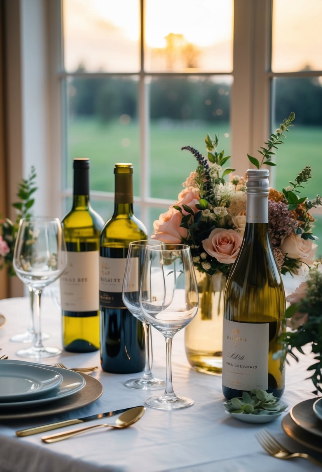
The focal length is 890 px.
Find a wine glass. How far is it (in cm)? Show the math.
Position in the image: (169, 305)
Edges: (169, 244), (169, 408)
Size in the image = 408 - 244 = 164 px
Real size ≈ 21.2 cm
Depth = focal length * real size / size in the image = 890 * 21.2 / 164 = 115.0 cm
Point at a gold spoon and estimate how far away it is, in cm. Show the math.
Position in the image: (118, 423)
Edges: (43, 441), (143, 413)
Size in the image = sqrt((143 - 43)^2 + (441 - 413)^2) = 104 px
Real size ≈ 13.0 cm
Depth = focal length * real size / size in the image = 890 * 13.0 / 104 = 111.2 cm
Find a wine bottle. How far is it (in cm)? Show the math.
Position in the image: (254, 303)
Edges: (251, 390), (258, 169)
Size in the image = sqrt((258 - 251)^2 + (390 - 169)^2) = 221 px
Real size ≈ 29.4 cm
Depth = focal length * real size / size in the image = 890 * 29.4 / 221 = 118.4 cm
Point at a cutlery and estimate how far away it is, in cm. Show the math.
Position in the image: (69, 422)
Edges: (15, 434), (142, 406)
Size in the image = sqrt((142 - 15)^2 + (434 - 406)^2) = 130 px
Real size ≈ 15.8 cm
Depth = focal length * real size / size in the image = 890 * 15.8 / 130 = 108.2 cm
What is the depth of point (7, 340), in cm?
149.3
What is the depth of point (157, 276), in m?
1.141
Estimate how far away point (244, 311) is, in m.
1.204
